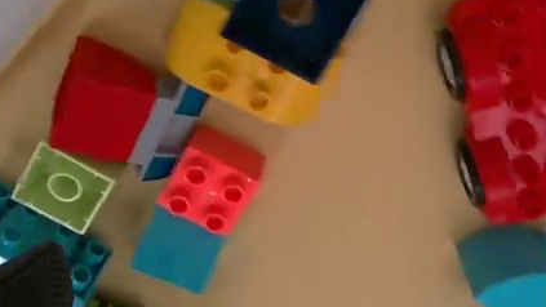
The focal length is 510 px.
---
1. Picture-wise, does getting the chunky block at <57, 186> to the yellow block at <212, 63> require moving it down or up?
up
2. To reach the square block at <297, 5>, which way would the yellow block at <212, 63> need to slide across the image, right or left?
right
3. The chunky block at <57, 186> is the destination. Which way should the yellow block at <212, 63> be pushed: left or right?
left
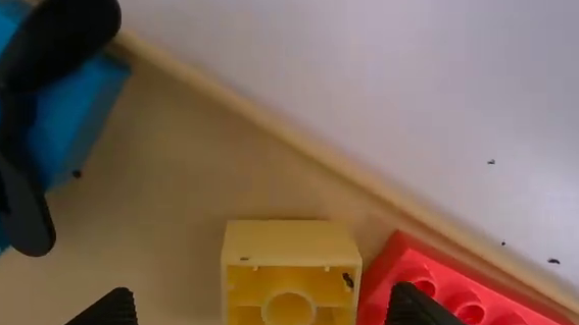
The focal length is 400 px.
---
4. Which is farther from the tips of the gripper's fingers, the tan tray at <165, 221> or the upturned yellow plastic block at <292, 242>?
tan tray
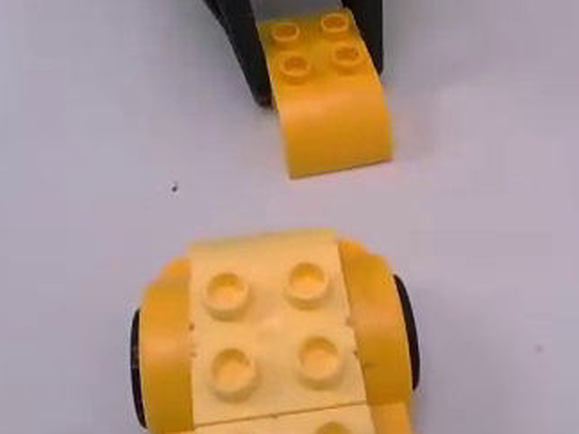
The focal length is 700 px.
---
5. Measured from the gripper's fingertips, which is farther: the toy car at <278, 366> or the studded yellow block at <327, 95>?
studded yellow block
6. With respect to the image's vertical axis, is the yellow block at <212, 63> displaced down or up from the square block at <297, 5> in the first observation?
down
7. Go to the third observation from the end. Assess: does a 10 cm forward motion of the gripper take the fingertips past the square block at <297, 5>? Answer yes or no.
Yes
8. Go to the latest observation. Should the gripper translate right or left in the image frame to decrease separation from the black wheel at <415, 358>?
right
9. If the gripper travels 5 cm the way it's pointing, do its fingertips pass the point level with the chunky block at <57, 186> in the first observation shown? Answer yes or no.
No
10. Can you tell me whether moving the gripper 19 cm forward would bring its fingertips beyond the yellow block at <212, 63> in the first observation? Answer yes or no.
Yes
